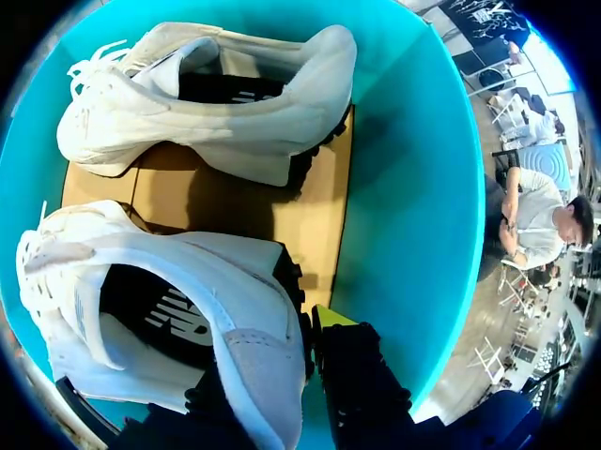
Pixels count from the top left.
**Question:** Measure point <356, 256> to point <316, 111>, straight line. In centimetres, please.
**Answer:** 11.7 centimeters

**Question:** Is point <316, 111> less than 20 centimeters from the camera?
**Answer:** yes

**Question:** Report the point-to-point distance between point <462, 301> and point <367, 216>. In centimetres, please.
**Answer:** 10.2 centimeters

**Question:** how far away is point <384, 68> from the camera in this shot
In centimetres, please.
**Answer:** 12.2 centimeters

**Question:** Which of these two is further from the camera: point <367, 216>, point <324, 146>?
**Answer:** point <324, 146>

